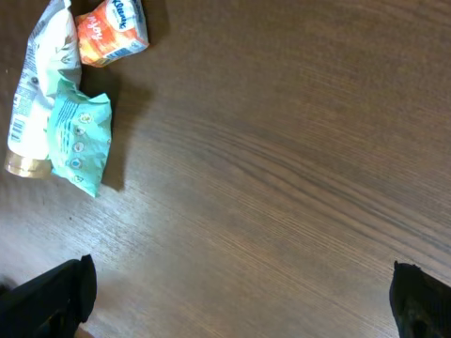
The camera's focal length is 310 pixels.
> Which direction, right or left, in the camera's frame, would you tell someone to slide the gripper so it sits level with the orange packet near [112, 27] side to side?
left
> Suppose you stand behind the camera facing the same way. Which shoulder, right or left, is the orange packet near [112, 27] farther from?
right
